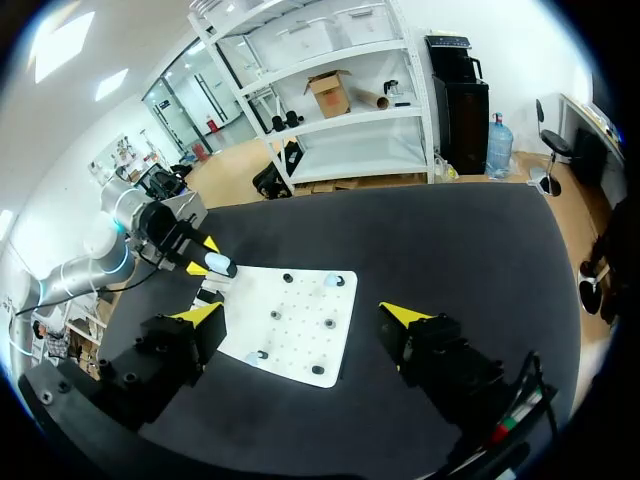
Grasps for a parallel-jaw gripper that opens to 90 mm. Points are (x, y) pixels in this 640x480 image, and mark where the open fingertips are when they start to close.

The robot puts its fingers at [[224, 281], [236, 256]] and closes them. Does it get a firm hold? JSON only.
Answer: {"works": true}

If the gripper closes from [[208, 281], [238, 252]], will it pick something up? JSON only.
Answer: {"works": true}

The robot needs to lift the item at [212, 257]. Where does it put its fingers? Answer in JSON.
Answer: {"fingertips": [[218, 278], [229, 256]]}

